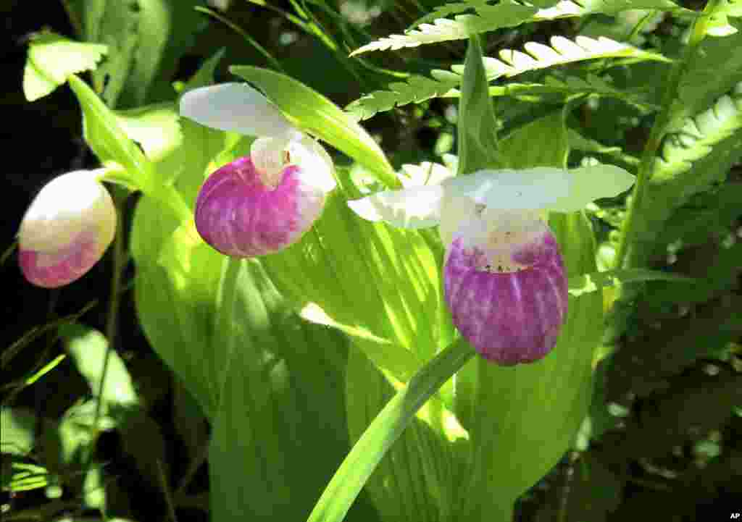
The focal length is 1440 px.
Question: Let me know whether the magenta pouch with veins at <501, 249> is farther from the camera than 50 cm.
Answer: No.

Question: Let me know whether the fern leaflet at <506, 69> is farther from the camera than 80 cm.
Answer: No.

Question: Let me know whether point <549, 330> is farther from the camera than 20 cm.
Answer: Yes.

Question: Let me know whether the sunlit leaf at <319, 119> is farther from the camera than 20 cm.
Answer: Yes.

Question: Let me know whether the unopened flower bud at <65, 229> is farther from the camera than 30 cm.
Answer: Yes.

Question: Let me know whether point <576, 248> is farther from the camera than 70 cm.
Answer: No.

